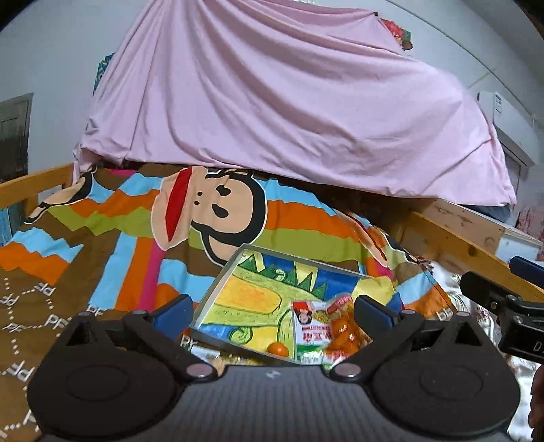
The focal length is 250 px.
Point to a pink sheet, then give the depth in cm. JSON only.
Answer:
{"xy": [272, 102], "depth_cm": 68.6}

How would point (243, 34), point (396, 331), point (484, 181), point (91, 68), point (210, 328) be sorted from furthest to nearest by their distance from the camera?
point (91, 68) > point (243, 34) > point (484, 181) > point (210, 328) > point (396, 331)

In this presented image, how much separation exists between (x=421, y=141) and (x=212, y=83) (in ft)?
2.270

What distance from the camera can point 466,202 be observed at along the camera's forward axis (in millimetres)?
615

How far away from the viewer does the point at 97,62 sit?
2.372 feet

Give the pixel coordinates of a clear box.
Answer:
(235,272)

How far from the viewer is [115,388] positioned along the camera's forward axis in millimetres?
46

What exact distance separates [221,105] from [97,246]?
0.560m

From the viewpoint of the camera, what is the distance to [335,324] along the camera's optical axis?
39.5 cm

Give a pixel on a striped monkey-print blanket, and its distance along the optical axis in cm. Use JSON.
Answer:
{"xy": [204, 211], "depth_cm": 58.0}

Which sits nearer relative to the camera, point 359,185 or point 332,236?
point 332,236

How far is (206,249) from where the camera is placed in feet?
1.730

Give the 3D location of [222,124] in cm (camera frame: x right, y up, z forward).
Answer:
(-16.1, 35.0, 72.0)

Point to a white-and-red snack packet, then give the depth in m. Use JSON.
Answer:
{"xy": [311, 328], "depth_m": 0.412}

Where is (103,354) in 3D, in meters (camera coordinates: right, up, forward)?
(-0.053, -0.036, 0.058)

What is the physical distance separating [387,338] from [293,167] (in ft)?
2.183

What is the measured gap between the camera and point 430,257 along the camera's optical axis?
0.631 m

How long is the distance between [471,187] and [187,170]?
0.869 meters

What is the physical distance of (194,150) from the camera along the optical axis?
2.242 ft

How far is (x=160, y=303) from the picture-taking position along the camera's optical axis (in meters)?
0.367

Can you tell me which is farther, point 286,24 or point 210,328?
point 286,24
